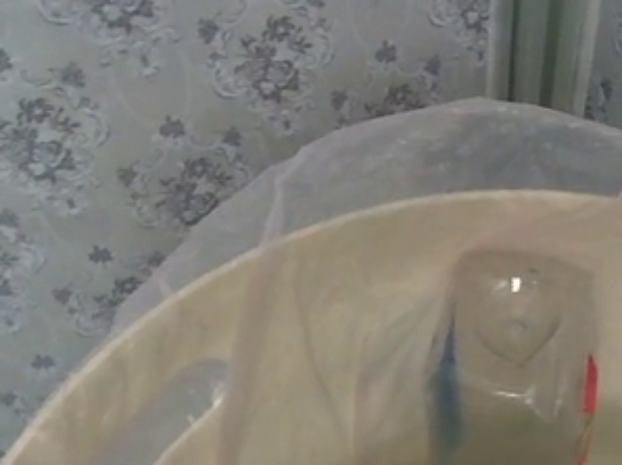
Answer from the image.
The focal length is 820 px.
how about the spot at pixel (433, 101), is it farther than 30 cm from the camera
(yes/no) yes
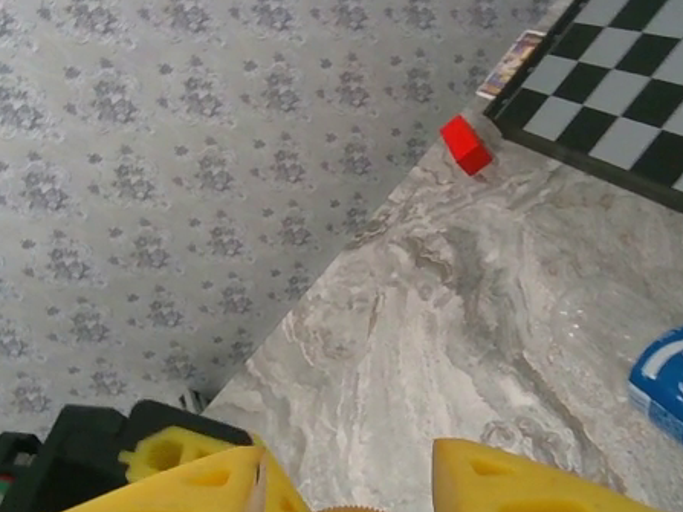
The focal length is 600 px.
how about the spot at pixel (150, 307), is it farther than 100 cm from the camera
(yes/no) no
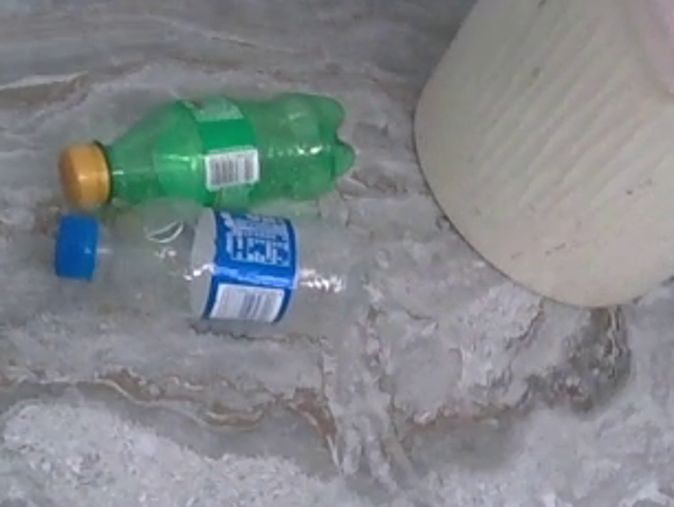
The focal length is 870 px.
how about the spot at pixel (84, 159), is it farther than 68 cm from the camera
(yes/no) no
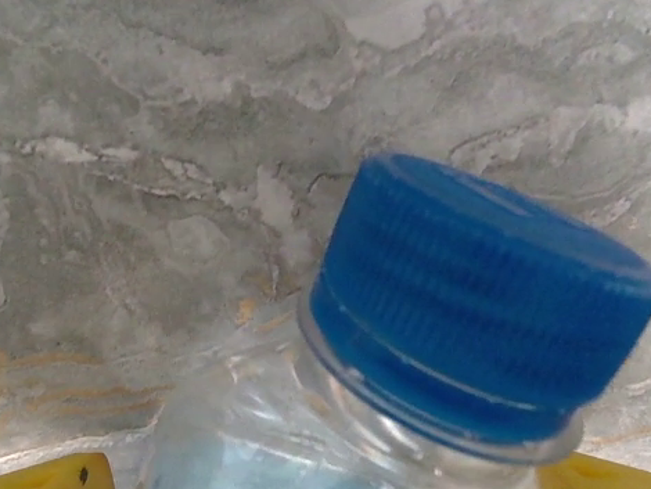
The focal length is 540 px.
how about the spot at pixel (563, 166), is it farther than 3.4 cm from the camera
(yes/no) yes
